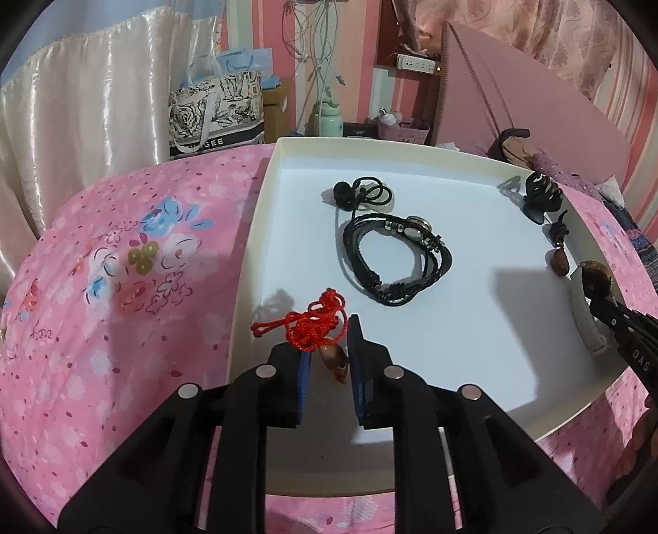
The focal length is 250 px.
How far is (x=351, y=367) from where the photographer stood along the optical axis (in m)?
0.087

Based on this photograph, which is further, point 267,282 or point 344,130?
point 344,130

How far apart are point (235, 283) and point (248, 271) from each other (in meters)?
0.033

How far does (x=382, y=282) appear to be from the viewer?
0.155 m

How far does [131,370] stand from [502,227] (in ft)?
1.007

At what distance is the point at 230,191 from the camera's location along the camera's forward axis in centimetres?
20.0

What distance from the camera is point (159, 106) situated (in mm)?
304

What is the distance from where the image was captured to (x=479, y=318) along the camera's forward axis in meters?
0.141

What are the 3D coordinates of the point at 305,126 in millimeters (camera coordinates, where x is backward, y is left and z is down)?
(-917, 92, -545)

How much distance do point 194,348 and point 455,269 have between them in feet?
0.575

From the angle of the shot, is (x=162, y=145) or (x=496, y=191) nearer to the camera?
(x=496, y=191)

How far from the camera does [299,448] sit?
0.096 m

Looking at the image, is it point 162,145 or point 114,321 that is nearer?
point 114,321

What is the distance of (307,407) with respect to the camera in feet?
0.358

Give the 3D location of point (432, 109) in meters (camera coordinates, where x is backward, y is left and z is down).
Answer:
(-0.786, -0.399, -0.586)

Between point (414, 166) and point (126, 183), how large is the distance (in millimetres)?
320

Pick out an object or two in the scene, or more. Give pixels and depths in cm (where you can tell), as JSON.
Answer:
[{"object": "green bottle", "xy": [329, 119], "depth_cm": 81.9}, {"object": "red cord necklace", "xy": [313, 325]}, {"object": "black cord pendant", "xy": [362, 193]}, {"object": "brown stone pendant", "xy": [335, 364], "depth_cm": 11.0}, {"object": "printed bag", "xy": [214, 115], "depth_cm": 45.9}, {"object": "black braided bracelet", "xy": [399, 259]}]

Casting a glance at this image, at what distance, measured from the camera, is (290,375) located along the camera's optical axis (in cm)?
7.8
